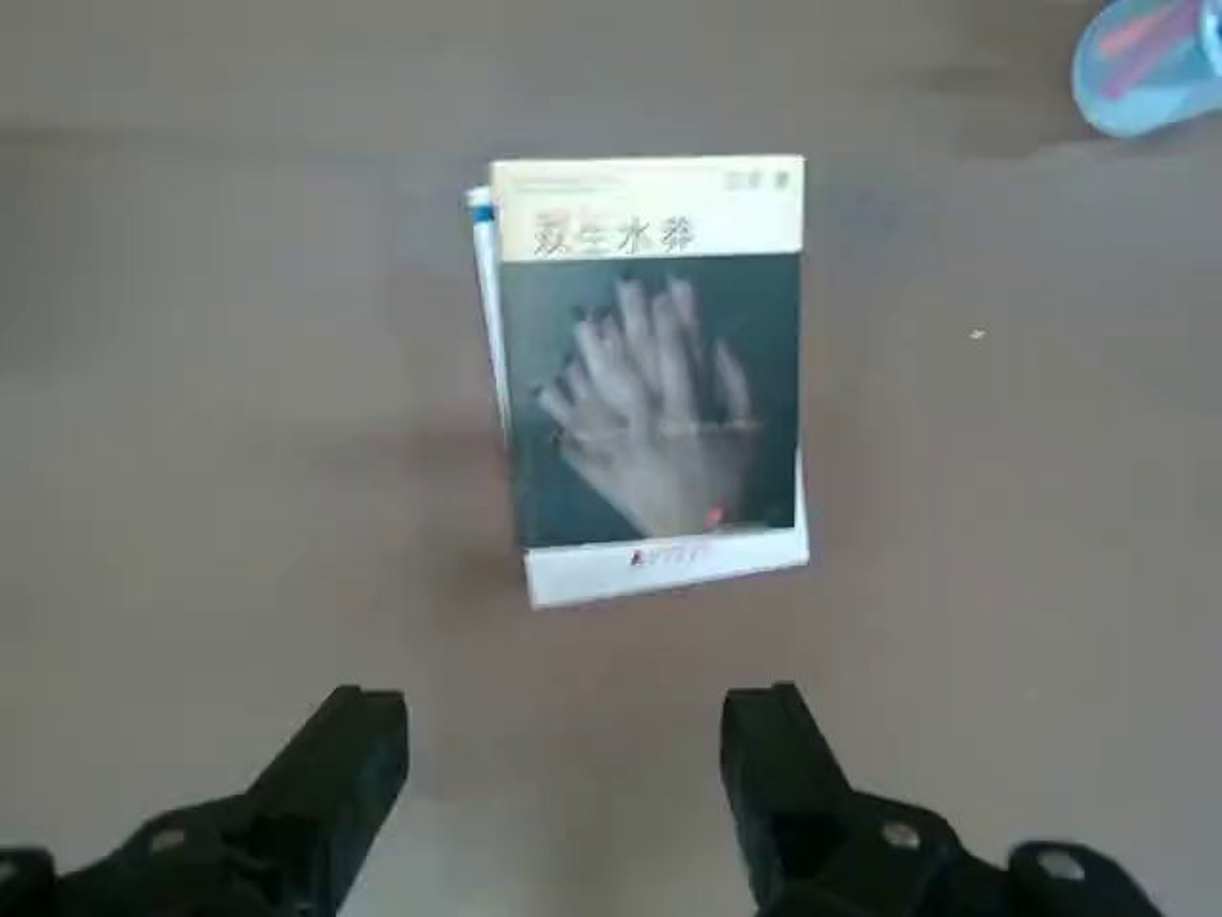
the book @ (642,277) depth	39.7 cm
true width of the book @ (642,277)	17.1 cm
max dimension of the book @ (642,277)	24.2 cm
